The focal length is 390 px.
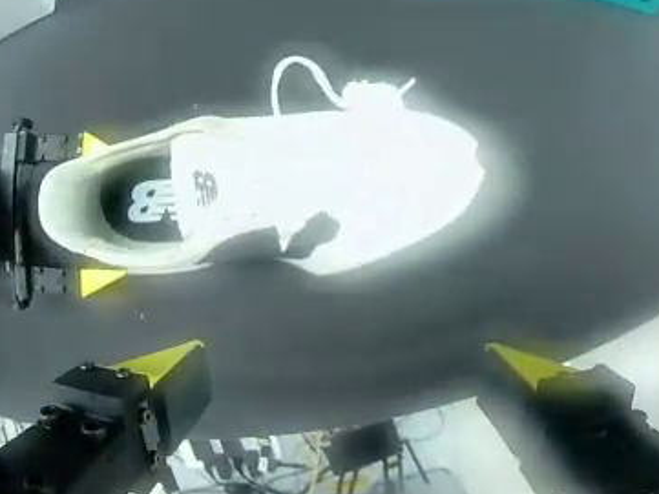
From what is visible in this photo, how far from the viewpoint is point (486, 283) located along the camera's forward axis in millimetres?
304

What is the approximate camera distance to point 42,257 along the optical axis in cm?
23.2

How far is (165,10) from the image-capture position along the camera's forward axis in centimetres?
27.9

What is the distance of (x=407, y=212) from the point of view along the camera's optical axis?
0.24 m

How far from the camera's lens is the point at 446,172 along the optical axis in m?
0.24

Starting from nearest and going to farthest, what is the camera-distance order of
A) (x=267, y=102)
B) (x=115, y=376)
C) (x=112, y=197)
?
(x=115, y=376)
(x=112, y=197)
(x=267, y=102)

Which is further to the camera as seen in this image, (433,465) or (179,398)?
(433,465)

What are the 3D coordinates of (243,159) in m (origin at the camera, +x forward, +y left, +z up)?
(0.207, 0.048, 0.048)

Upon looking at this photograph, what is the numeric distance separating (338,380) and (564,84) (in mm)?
352

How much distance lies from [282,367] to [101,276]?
153 mm

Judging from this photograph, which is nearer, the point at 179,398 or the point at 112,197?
the point at 179,398

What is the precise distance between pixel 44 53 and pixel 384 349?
0.42m

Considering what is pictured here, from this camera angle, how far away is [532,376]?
0.270ft

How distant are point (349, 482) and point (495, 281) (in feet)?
2.90

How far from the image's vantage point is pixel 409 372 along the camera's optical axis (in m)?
0.30

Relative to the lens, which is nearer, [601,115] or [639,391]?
[601,115]

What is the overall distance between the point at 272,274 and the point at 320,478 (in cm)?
87.3

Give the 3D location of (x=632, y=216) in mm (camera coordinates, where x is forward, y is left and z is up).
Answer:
(319, -323, 25)

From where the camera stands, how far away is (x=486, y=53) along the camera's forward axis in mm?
303

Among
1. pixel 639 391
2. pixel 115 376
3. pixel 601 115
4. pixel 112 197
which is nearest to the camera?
pixel 115 376

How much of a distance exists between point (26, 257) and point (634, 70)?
64.3cm

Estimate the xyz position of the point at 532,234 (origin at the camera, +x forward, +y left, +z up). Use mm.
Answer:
(307, -178, 8)

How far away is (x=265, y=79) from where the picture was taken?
288 millimetres
